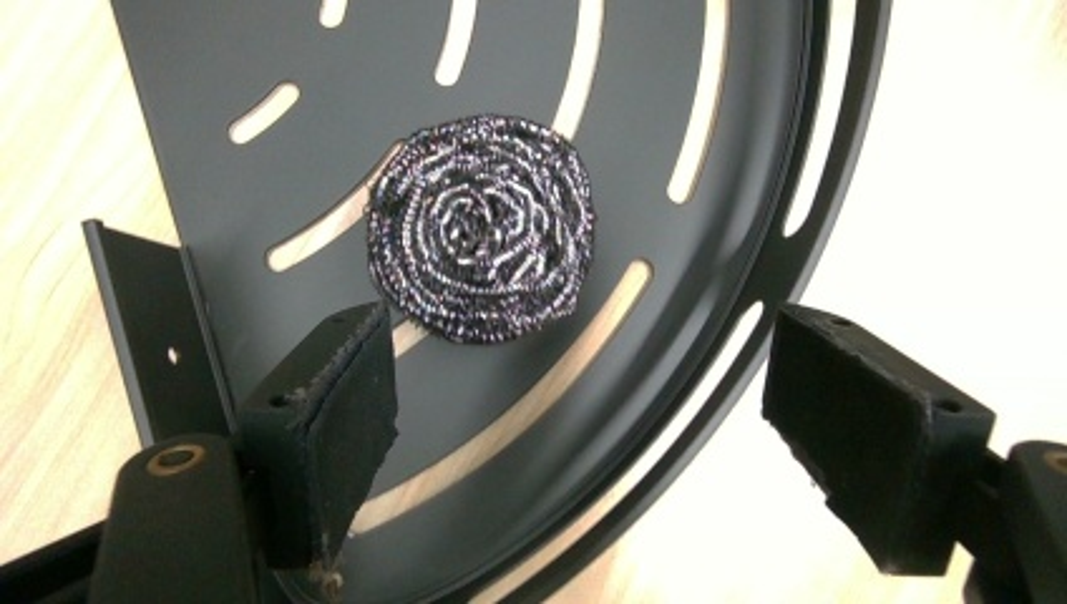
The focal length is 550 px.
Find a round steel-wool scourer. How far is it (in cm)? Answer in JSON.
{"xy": [479, 207], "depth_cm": 12.6}
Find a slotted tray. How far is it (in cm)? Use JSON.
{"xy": [212, 51], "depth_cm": 16.8}
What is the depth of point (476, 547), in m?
0.161
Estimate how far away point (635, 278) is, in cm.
16.7
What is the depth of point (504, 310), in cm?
12.8
